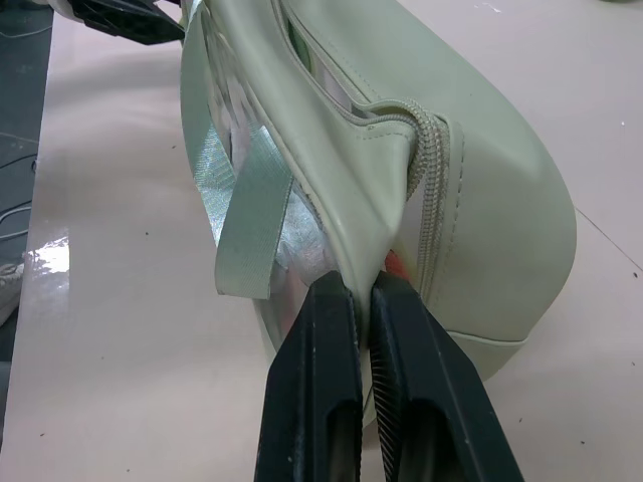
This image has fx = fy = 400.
Is point column 46, row 439 nearer to the camera than point column 74, row 148, or the other way round?

Point column 46, row 439

Is the gap between the camera and point column 332, row 144 smaller than 50 millimetres?

No

Let me know the depth of point column 34, row 289. I need it in mm. A rough figure will do. Don't use digits.

Two hundred fifty-one millimetres

